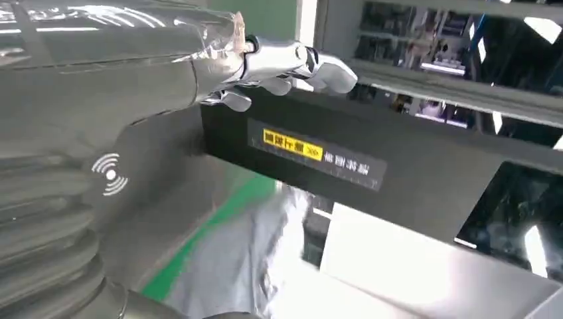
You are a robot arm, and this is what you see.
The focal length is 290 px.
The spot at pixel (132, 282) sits 451 millimetres from the camera.
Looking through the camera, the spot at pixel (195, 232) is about 563 millimetres away.
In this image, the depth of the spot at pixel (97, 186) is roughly 358 millimetres.
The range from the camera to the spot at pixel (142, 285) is 469 millimetres.
